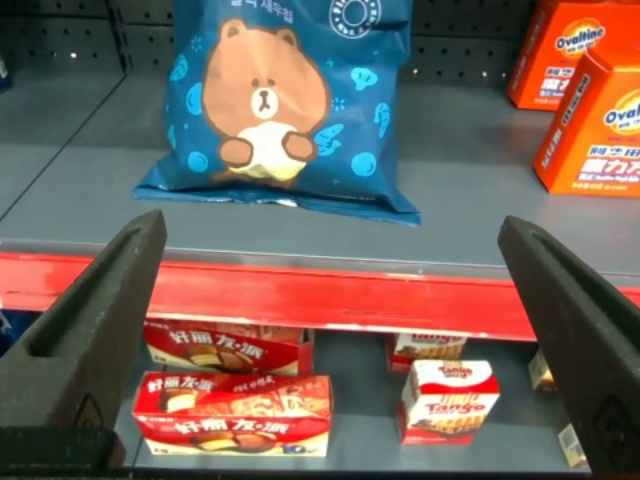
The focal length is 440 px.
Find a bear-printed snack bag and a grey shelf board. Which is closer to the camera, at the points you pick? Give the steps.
Bear-printed snack bag: at (282, 102), depth ≈ 25.3 cm
Grey shelf board: at (471, 139), depth ≈ 37.5 cm
Comparison: 25.3 < 37.5
Answer: bear-printed snack bag
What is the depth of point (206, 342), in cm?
58.3
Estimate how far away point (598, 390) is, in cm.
8.2
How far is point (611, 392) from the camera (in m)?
0.078
